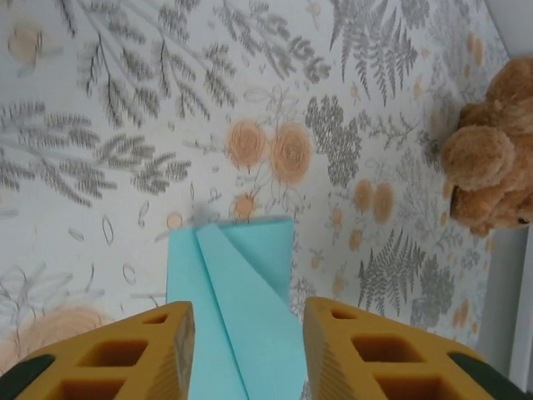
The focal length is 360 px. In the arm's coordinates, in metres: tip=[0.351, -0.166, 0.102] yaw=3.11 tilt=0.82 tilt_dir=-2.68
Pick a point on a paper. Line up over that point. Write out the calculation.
Paper: pixel (230, 270)
Spot straight below the gripper: (109, 249)
Gap right in the image ≈ 0.063 m
Gap up in the image ≈ -0.022 m
Image right, in the arm's axes = (cos(yaw), sin(yaw)) = (cos(3.11), sin(3.11)) = (-1.000, 0.032)
Image up, in the arm's axes = (-sin(yaw), cos(yaw)) = (-0.032, -1.000)
Move = gap right × image right + gap up × image up = 0.063 × (-1.000, 0.032) + (-0.022) × (-0.032, -1.000) = (-0.062, 0.024) m
Goal = tip + move = (0.351, -0.166) + (-0.062, 0.024) = (0.289, -0.142) m
Length of the move = √((-0.062)² + 0.024²) = 0.066 m
Lined up before the move (within 0.02 m)? 0.066 ≥ 0.02, so no
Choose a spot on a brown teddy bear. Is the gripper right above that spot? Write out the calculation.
Brown teddy bear: pixel (488, 156)
Spot straight below the gripper: (109, 249)
Gap right in the image ≈ 0.351 m
Gap up in the image ≈ 0.035 m
Image right, in the arm's axes = (cos(yaw), sin(yaw)) = (cos(3.11), sin(3.11)) = (-1.000, 0.032)
Image up, in the arm's axes = (-sin(yaw), cos(yaw)) = (-0.032, -1.000)
Move = gap right × image right + gap up × image up = 0.351 × (-1.000, 0.032) + 0.035 × (-0.032, -1.000) = (-0.352, -0.024) m
Goal = tip + move = (0.351, -0.166) + (-0.352, -0.024) = (-0.001, -0.190) m
Length of the move = √((-0.352)² + (-0.024)²) = 0.353 m
Lined up (within 0.02 m)? 0.353 ≥ 0.02, so no
